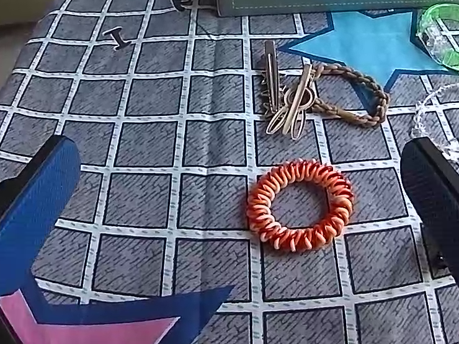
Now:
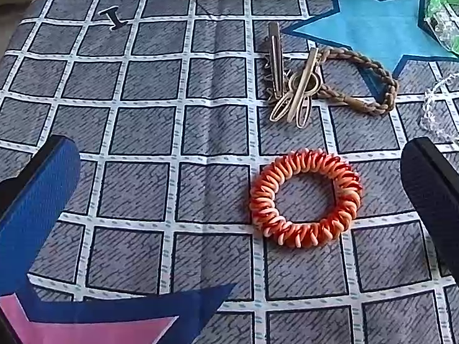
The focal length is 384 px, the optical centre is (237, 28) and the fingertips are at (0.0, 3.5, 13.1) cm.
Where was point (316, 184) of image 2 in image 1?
[310, 192]
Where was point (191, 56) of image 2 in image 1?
[192, 73]
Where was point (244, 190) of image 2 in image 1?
[241, 199]
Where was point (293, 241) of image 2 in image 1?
[288, 245]
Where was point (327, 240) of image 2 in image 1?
[321, 244]
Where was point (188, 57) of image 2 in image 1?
[188, 75]
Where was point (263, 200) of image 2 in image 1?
[260, 207]
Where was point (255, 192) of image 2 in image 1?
[252, 200]
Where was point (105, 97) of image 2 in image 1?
[109, 113]
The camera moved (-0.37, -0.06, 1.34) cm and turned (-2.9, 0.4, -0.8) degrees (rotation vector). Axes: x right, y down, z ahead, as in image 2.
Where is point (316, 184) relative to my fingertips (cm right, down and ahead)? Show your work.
Match in image 1: (310, 192)
Lens distortion: too large to triangulate
Depth by eye ≈ 18.4 cm
Right of the camera ≈ 4.1 cm
Down from the camera ≈ 8.1 cm
Offset = (right, down, depth) - fingertips = (4.1, 8.1, 18.4) - (0.0, 3.5, 13.1) = (4.1, 4.6, 5.3) cm
Would the fingertips close on that exact spot? no
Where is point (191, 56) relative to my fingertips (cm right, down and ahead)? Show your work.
Match in image 1: (192, 73)
Lens distortion: small
Corrected for the turn = (192, 73) rotated by (2.9, -0.4, 0.8) degrees = (189, 53)
Parallax in y = 53 - 56 = -3 px, too small to triangulate
Depth by eye ≈ 25.7 cm
Right of the camera = (x - centre x) × depth / focal length = (191 - 237) × 25.7 / 384 = -3.1 cm
Down from the camera = (y - centre y) × depth / focal length = (56 - 28) × 25.7 / 384 = 1.9 cm
Offset = (right, down, depth) - fingertips = (-3.1, 1.9, 25.7) - (0.0, 3.5, 13.1) = (-3.1, -1.6, 12.6) cm
Would the fingertips close on that exact spot? no
